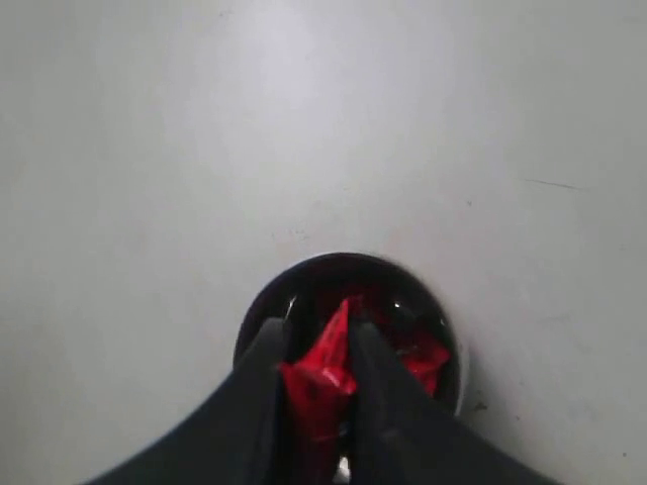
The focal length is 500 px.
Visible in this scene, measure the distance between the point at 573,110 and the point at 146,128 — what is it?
217mm

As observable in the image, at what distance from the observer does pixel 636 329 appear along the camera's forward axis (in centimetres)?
19.8

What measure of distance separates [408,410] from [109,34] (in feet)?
0.982

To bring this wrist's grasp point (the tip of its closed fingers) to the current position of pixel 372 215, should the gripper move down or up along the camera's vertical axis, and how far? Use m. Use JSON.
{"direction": "up", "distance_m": 0.034}

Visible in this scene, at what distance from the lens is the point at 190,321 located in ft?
0.800

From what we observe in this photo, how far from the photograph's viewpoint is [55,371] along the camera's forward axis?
25.5 centimetres

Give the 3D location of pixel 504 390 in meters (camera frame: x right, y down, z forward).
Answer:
(0.074, 0.069, 0.203)

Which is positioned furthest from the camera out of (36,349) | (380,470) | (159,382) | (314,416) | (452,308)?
(36,349)

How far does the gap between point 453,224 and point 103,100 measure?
0.685 feet

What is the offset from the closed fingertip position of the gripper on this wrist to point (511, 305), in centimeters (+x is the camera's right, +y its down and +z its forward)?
(8.0, 0.4, 9.0)

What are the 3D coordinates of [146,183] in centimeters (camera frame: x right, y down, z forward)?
(-9.5, -2.0, 26.9)

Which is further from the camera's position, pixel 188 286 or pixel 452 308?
pixel 188 286

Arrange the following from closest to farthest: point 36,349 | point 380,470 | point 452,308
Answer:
point 380,470 < point 452,308 < point 36,349

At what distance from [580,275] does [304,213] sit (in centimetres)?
12.3

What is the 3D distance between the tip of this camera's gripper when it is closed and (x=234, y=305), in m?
0.128

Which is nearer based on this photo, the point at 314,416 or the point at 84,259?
the point at 314,416

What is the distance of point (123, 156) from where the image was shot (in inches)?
10.91

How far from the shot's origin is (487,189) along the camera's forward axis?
225 millimetres

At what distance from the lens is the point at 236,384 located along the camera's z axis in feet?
0.280

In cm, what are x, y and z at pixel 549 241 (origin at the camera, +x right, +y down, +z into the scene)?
(9.7, 0.9, 21.3)

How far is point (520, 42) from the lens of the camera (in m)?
0.238

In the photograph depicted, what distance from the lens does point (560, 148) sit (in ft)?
0.726

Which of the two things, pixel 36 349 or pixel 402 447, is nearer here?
pixel 402 447

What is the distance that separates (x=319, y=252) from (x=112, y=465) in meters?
0.139

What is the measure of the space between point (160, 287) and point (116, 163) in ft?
0.253

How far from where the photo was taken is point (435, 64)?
9.66 inches

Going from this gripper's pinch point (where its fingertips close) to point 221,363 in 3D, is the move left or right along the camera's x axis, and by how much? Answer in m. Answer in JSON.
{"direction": "left", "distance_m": 0.046}
